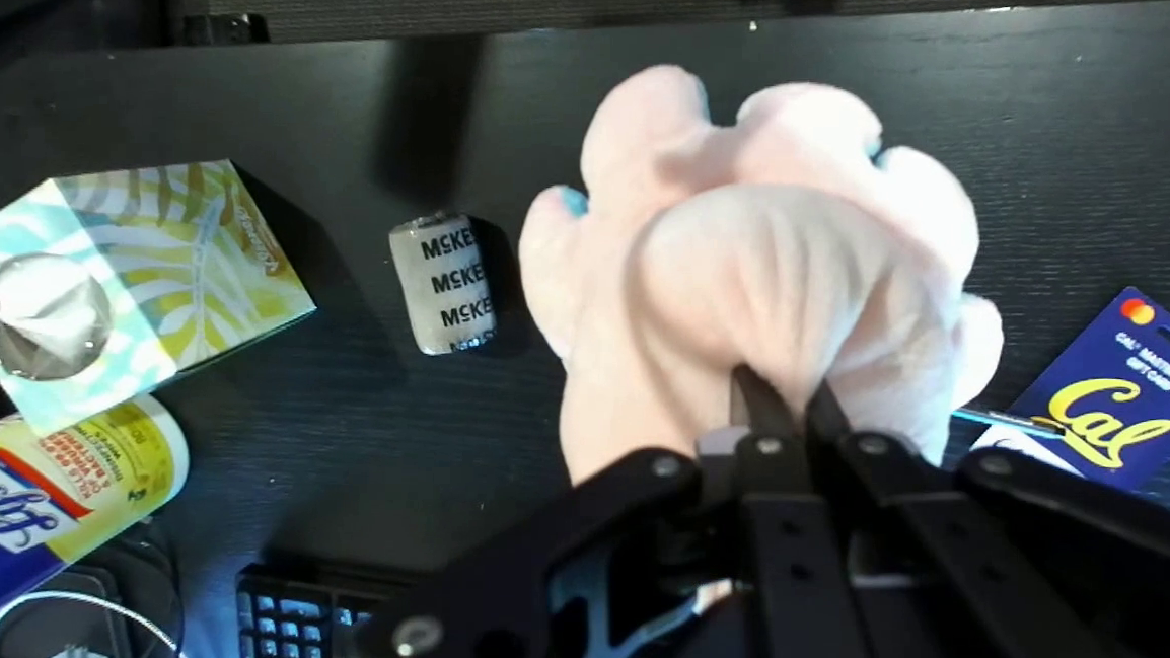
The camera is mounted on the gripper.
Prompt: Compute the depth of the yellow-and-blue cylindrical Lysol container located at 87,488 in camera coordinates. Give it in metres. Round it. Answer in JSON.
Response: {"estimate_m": 0.49}

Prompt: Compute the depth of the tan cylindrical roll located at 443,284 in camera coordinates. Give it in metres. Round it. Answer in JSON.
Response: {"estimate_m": 0.45}

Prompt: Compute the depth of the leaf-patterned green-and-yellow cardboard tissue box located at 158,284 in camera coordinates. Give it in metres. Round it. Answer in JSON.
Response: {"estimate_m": 0.41}

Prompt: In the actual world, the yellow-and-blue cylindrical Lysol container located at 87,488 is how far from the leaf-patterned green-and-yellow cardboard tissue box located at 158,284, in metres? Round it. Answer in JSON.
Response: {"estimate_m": 0.18}

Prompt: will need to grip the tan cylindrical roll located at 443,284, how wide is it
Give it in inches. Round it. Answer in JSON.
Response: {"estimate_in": 2}

